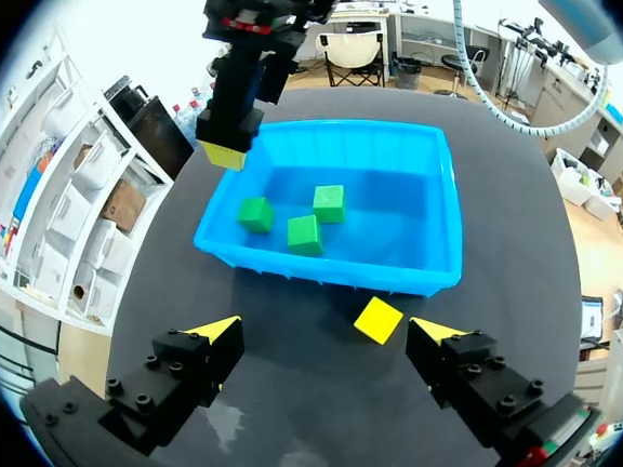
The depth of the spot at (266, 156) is 28.5 centimetres.
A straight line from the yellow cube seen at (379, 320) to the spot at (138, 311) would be 33.1 centimetres long.
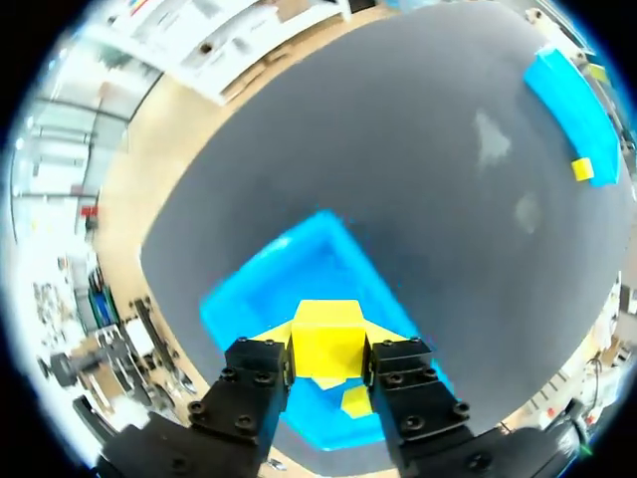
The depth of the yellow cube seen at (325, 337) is 9.2 centimetres.
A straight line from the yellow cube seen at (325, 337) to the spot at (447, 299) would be 16.4 centimetres long.
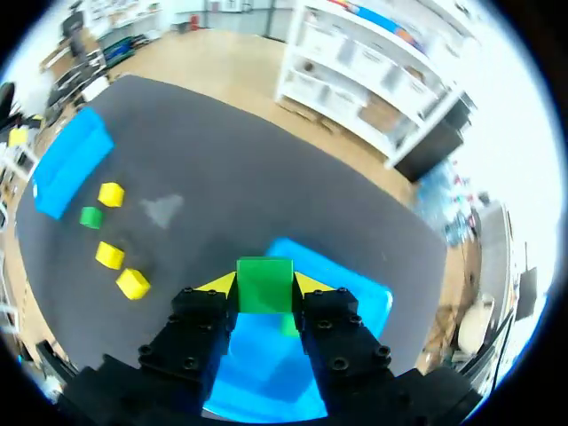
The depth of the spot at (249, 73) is 159.0 centimetres.
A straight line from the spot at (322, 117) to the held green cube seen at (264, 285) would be 155.1 centimetres long.
